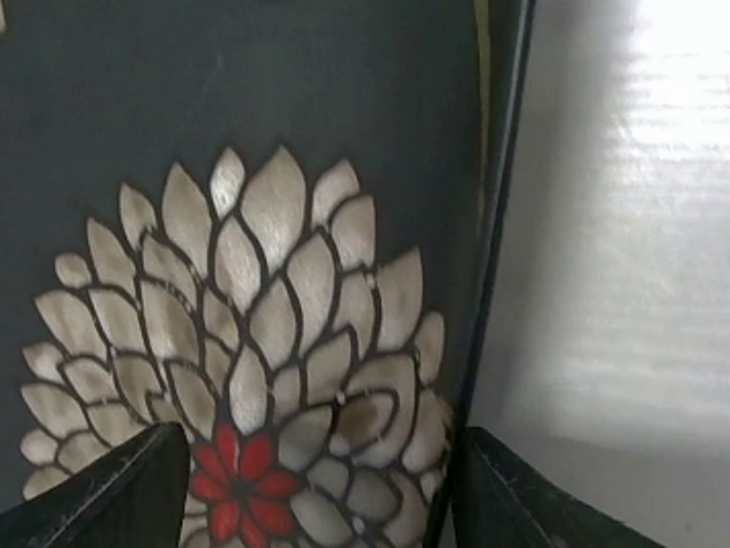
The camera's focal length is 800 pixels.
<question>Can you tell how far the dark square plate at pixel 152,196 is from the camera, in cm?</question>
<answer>The dark square plate at pixel 152,196 sits about 15.9 cm away.</answer>
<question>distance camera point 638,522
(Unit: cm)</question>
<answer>About 13.4 cm from the camera.</answer>
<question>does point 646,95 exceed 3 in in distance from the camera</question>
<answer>yes</answer>
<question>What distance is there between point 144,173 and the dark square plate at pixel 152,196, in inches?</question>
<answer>approx 0.2 in</answer>
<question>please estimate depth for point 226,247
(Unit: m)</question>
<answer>Its depth is about 0.151 m.</answer>
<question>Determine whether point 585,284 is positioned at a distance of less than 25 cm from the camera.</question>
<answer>yes</answer>
